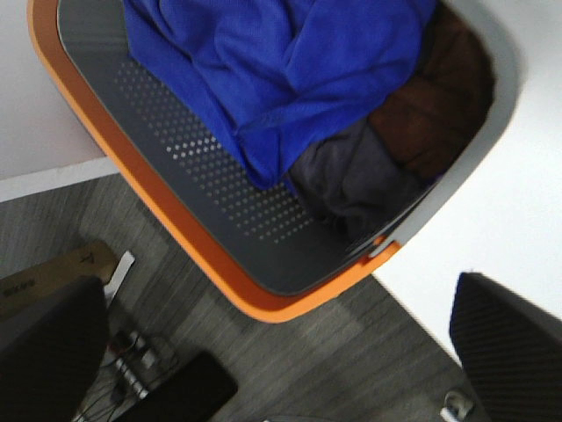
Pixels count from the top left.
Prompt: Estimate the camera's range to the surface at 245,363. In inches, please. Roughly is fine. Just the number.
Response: 60

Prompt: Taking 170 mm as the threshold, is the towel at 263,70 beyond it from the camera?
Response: yes

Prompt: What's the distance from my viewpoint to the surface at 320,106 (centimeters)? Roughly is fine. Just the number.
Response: 36

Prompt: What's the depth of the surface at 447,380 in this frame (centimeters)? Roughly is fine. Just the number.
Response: 108

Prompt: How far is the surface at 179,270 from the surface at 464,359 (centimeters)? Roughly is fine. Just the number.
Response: 156

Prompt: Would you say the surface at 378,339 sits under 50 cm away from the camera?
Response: no

